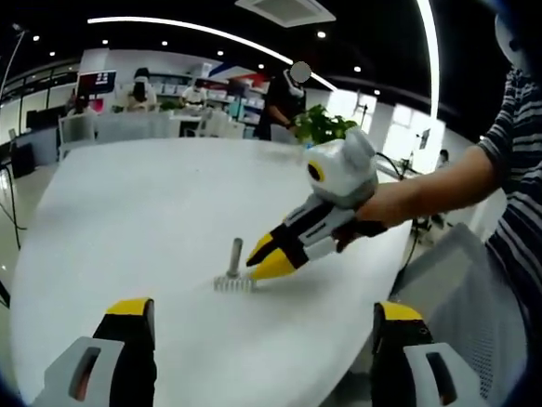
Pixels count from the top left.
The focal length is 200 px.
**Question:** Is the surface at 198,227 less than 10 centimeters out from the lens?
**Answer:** no

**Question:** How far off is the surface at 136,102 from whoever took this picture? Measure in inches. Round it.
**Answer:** 62 inches

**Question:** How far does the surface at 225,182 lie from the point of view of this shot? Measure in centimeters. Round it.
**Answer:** 54 centimeters

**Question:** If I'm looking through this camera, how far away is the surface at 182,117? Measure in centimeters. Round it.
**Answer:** 261 centimeters

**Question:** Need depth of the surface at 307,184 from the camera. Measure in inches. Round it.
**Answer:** 27 inches

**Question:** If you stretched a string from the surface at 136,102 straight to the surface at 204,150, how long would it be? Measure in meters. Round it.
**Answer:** 1.63 meters

